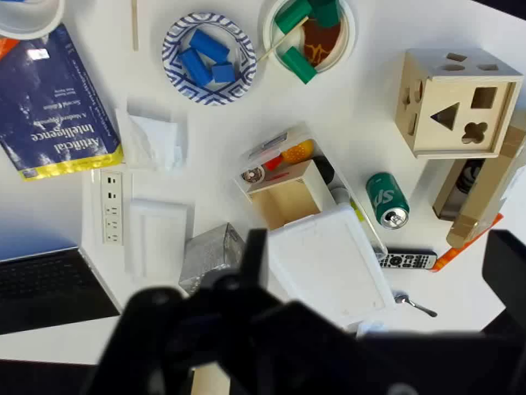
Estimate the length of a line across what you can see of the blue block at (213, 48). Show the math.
Physical size ≈ 6.4 cm
Opposite edges: (192, 36), (227, 57)
Size in the image = sqrt((227 - 192)^2 + (57 - 36)^2) = 41 px
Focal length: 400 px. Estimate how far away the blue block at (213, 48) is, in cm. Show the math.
Distance = focal length * physical size / size in the image = 400 * 6.4 / 41 = 62.4 cm
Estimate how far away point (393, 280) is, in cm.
104.5
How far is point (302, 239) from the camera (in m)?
0.774
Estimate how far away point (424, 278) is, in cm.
104.8
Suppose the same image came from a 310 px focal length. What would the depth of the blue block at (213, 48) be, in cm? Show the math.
Distance = focal length * physical size / size in the image = 310 * 6.4 / 41 = 48.4 cm
